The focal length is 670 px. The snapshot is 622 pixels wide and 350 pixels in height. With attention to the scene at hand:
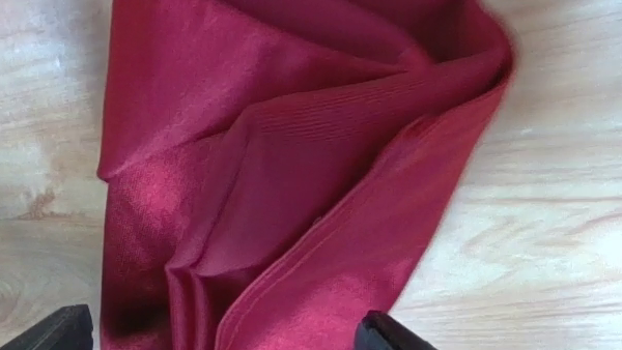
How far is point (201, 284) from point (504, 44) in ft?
0.334

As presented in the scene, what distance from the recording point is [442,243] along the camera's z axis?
19.4cm

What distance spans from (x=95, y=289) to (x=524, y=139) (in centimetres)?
15.6

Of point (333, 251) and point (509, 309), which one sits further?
point (509, 309)

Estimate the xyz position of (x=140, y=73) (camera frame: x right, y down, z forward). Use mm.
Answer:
(-44, -26, 170)

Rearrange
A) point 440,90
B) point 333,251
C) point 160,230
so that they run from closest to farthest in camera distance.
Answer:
point 440,90
point 333,251
point 160,230

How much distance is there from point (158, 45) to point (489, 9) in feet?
0.253

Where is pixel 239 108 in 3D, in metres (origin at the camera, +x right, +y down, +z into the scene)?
(-0.018, -0.017, 0.170)

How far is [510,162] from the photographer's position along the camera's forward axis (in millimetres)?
176

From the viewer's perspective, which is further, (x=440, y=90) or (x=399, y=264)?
(x=399, y=264)

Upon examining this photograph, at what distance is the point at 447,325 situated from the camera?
0.688 ft

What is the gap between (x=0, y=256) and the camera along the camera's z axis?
244mm

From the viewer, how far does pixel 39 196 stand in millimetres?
221

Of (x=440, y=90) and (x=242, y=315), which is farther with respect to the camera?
(x=242, y=315)

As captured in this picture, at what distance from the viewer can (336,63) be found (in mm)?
160

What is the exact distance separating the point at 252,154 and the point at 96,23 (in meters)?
0.057

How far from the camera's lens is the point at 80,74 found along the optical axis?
7.50 inches

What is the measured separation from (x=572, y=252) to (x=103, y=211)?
14.2cm

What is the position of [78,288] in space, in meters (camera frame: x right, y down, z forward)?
(-0.088, 0.043, 0.243)

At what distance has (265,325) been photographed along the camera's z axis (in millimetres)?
194

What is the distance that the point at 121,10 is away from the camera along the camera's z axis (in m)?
0.165

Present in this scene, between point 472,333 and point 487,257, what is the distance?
31 millimetres

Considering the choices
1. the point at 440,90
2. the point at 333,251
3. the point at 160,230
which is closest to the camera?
the point at 440,90
